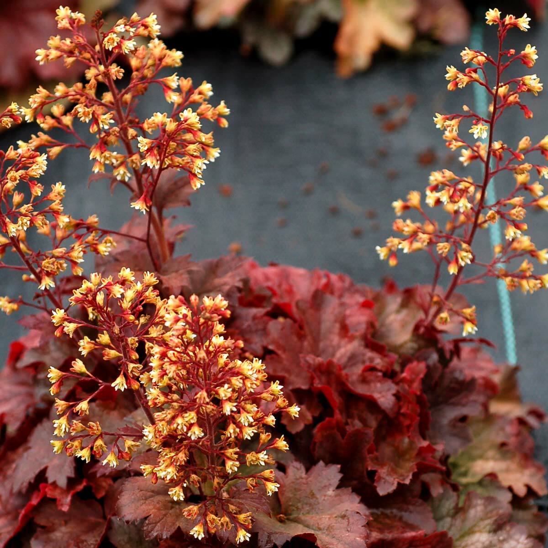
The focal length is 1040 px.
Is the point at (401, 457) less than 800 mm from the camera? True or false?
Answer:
True
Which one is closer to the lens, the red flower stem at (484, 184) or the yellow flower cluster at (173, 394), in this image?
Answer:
Going with the yellow flower cluster.
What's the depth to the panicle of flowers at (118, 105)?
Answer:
The depth is 491 mm.
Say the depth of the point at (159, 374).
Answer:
I'd say 415 mm.
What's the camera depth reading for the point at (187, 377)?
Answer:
The point at (187, 377) sits about 425 mm away.
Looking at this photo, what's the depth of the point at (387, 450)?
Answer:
It's roughly 547 mm from the lens.
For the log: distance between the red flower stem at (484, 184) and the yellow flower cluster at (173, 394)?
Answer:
I'd say 184 mm.
